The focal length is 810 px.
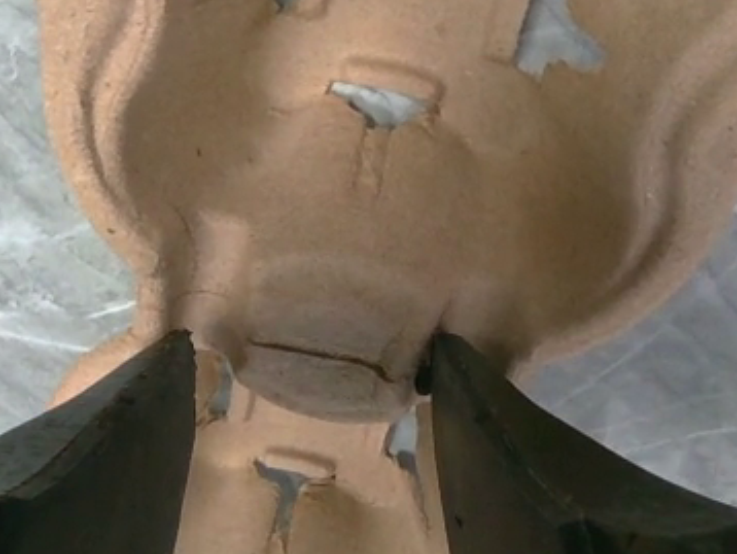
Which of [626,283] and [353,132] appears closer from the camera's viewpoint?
[626,283]

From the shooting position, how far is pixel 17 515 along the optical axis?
0.069 meters

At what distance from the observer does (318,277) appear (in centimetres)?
14.1

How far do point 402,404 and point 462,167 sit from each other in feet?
0.152

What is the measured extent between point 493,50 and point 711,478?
130 millimetres

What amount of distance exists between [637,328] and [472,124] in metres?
0.066

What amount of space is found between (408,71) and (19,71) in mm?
80

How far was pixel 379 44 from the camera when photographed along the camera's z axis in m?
0.149

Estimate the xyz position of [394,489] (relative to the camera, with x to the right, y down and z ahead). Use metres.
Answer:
(0.006, 0.048, 0.185)

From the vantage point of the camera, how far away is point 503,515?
0.278ft

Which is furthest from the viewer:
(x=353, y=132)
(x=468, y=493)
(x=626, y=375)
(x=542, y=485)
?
(x=626, y=375)

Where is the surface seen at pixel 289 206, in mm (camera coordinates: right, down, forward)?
(-14, -13, 144)

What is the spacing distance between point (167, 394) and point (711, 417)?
0.137 m

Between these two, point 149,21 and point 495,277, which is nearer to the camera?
point 149,21

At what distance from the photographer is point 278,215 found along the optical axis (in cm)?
14.3

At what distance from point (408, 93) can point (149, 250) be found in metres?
0.057

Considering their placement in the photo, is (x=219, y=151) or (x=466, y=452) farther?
(x=219, y=151)

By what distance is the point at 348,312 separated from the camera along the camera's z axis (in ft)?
0.472

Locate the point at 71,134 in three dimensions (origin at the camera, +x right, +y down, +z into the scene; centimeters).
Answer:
(-4.4, -2.1, 11.9)

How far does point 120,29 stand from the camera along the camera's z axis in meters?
0.110

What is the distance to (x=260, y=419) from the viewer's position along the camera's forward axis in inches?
6.94

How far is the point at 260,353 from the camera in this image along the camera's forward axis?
15.1 centimetres

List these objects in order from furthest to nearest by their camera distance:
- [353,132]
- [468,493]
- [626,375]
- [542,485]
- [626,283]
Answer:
[626,375] > [353,132] > [626,283] > [468,493] > [542,485]
